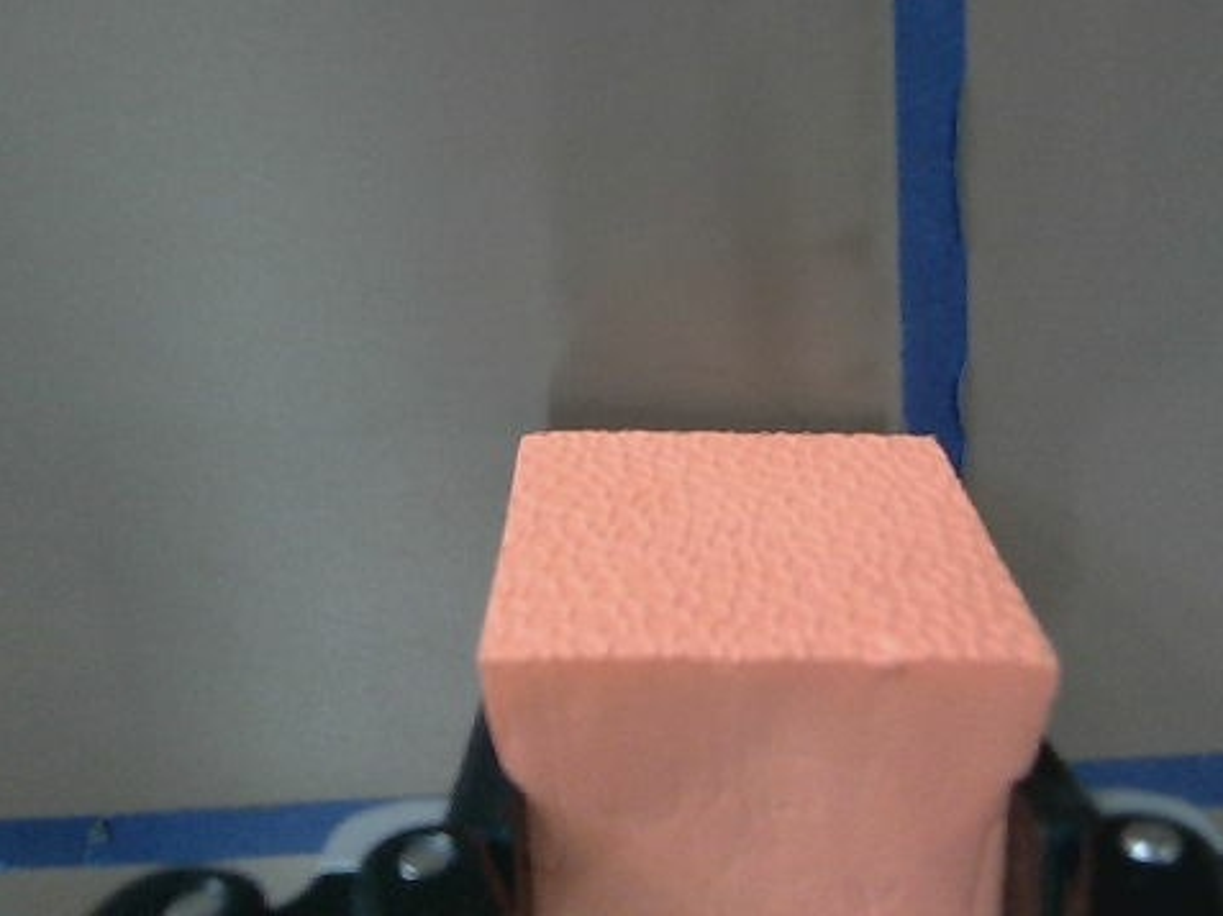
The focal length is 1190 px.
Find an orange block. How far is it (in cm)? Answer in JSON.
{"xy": [770, 670], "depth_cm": 11.8}
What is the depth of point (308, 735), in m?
0.191
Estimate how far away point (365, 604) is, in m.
0.186
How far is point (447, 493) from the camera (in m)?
0.181
